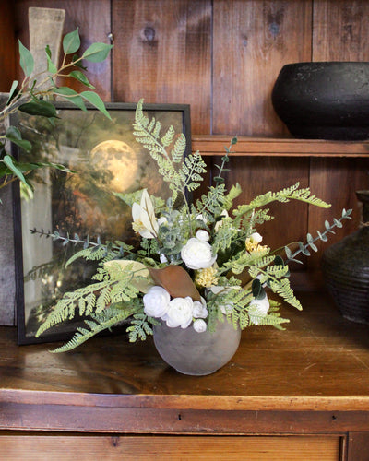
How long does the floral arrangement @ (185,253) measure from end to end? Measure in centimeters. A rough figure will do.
I'd say 53 cm.
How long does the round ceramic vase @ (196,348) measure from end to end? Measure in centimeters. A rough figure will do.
I'd say 13 cm.
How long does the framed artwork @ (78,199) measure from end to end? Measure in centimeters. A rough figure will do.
I'd say 48 cm.
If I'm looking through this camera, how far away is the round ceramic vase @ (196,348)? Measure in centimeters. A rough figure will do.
That's 123 cm.
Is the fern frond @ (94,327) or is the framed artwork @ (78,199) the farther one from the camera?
The framed artwork, by depth.
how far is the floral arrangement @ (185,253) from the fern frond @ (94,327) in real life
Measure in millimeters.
It's about 196 mm.
